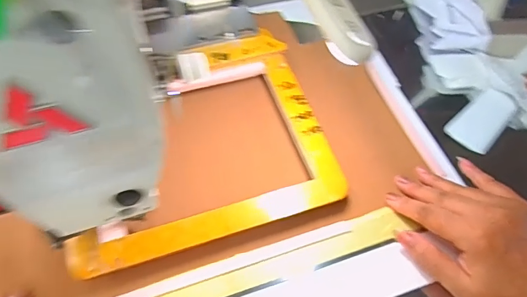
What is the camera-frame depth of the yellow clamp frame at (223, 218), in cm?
37.2
